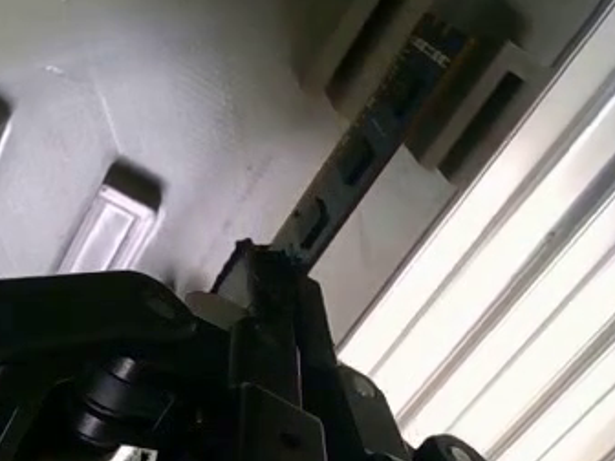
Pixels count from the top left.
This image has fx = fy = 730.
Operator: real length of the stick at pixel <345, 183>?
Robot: About 0.056 m
